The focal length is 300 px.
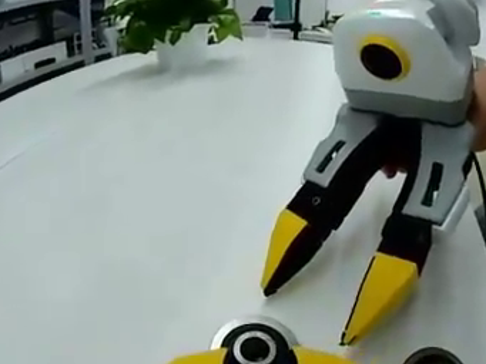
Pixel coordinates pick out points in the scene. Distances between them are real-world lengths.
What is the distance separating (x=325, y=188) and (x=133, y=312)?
0.134 metres

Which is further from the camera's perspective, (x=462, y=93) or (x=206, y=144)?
(x=206, y=144)

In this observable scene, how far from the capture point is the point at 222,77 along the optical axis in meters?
0.667

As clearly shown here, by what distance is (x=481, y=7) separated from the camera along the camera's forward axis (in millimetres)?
3307

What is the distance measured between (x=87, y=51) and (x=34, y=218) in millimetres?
2466

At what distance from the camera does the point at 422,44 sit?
11.2cm

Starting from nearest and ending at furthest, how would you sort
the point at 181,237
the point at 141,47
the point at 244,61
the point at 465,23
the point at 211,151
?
the point at 465,23 → the point at 181,237 → the point at 211,151 → the point at 141,47 → the point at 244,61

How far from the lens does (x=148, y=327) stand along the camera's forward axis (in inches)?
5.79

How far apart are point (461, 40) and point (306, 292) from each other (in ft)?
0.561

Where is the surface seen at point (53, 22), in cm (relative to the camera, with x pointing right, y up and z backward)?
(-174.5, 149.5, -206.0)

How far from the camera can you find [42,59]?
1885 millimetres

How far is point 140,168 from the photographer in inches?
11.83

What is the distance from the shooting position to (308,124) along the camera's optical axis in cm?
40.8

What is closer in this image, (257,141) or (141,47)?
(257,141)

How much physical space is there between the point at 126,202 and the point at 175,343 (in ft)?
0.471

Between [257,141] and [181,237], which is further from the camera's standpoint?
[257,141]

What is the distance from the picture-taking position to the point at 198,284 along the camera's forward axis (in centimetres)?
17.5

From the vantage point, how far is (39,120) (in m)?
0.484

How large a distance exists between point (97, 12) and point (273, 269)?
3002 mm

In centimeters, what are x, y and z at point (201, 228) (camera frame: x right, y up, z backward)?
(-3.1, -3.4, -22.1)

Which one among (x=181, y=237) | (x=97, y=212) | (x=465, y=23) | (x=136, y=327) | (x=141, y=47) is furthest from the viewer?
(x=141, y=47)

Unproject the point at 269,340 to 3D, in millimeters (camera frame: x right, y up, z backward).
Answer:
(11, -71, -122)

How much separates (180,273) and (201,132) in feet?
0.756
